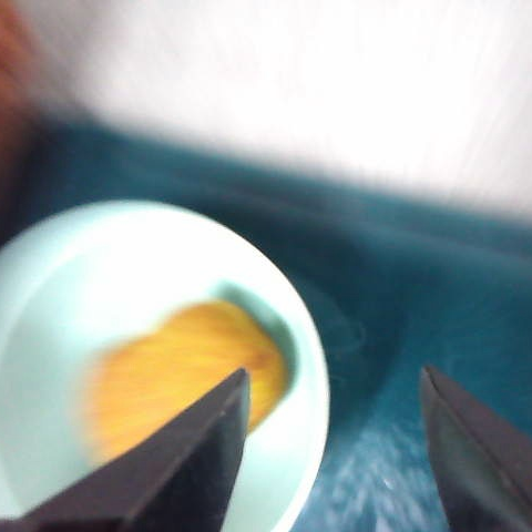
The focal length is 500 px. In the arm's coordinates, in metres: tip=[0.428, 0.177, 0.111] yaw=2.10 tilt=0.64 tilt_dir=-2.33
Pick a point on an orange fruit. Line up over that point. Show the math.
Orange fruit: at (180, 371)
Spot straight below the gripper: (373, 386)
Offset right in the image ≈ -0.060 m
Offset up in the image ≈ 0.005 m
Image right, in the arm's axes = (cos(yaw), sin(yaw)) = (cos(2.10), sin(2.10)) = (-0.505, 0.863)
Image up, in the arm's axes = (-sin(yaw), cos(yaw)) = (-0.863, -0.505)
Move = offset right × image right + offset up × image up = -0.060 × (-0.505, 0.863) + 0.005 × (-0.863, -0.505) = (0.026, -0.054) m
Target = tip + move = (0.428, 0.177) + (0.026, -0.054) = (0.454, 0.123) m
Length of the move = √(0.026² + (-0.054)²) = 0.060 m
Lined up before the move (within 0.02 m)? 0.060 ≥ 0.02, so no
